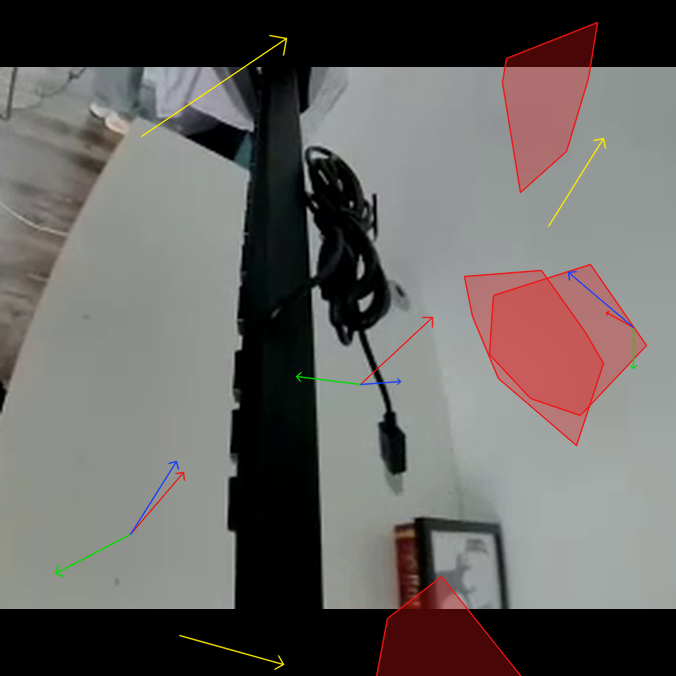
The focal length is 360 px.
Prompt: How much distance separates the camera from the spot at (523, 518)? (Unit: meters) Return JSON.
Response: {"answer_m": 0.450}

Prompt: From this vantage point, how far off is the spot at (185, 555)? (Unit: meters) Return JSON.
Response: {"answer_m": 0.225}

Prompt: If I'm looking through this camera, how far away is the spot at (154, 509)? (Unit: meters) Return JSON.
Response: {"answer_m": 0.228}

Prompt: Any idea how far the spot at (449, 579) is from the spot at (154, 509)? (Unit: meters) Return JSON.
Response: {"answer_m": 0.326}

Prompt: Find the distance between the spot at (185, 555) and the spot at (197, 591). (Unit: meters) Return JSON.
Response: {"answer_m": 0.031}

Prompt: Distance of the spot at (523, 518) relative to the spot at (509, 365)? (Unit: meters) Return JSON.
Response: {"answer_m": 0.240}

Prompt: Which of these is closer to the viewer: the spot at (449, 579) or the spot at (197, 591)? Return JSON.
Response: {"answer": "spot at (197, 591)"}

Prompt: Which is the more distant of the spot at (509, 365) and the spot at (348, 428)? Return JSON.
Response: {"answer": "spot at (509, 365)"}

